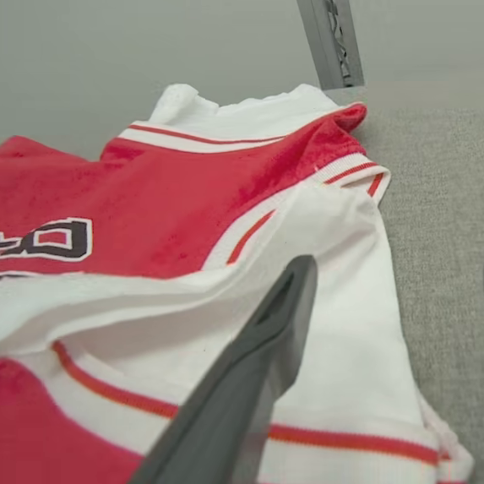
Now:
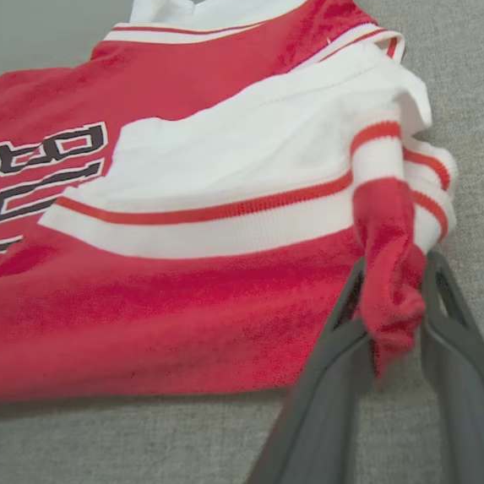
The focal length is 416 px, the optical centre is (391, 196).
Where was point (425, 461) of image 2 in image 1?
out of view
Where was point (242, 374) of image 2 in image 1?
out of view
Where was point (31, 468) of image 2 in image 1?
out of view
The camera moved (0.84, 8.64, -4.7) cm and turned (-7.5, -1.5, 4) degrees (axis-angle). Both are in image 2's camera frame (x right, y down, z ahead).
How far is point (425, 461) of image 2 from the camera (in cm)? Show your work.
In image 1: out of view, so can't triangulate
Depth by eye ≈ 9.5 cm
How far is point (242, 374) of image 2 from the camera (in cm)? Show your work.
In image 1: out of view, so can't triangulate
Depth by eye ≈ 10.9 cm
